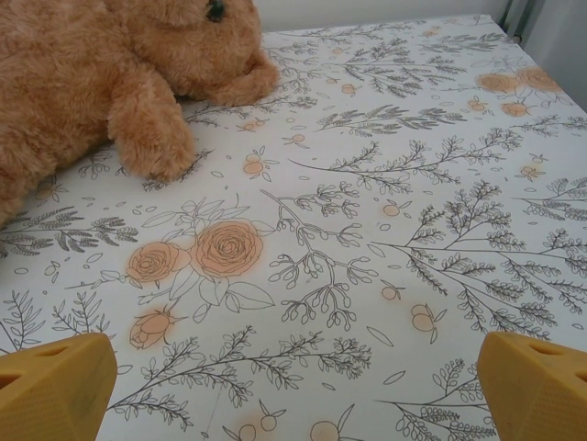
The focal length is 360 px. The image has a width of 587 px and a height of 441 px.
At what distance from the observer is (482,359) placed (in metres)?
0.093

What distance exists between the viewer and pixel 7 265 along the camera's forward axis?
7.90 inches

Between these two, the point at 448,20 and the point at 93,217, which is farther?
the point at 448,20

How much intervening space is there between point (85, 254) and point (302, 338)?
0.433 ft

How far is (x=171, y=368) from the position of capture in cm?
16.0

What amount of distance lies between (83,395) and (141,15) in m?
0.236

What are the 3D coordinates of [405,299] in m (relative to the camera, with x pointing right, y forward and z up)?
(0.055, 0.177, -0.039)

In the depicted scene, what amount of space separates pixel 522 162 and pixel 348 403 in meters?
0.191

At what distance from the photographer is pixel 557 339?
161 millimetres

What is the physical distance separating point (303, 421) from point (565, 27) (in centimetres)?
45.5

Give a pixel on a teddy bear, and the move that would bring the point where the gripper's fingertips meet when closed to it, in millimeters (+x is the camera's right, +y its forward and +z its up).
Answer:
(101, 83), offset (-124, 135, 121)

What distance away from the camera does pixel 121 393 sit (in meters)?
0.155

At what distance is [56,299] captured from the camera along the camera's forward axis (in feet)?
0.608

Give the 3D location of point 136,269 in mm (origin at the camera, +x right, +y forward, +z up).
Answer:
(-86, 195, -27)

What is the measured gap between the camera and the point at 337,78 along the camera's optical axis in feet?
1.024

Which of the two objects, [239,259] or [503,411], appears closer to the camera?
[503,411]

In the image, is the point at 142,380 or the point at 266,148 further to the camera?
the point at 266,148

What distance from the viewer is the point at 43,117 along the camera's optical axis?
214 mm
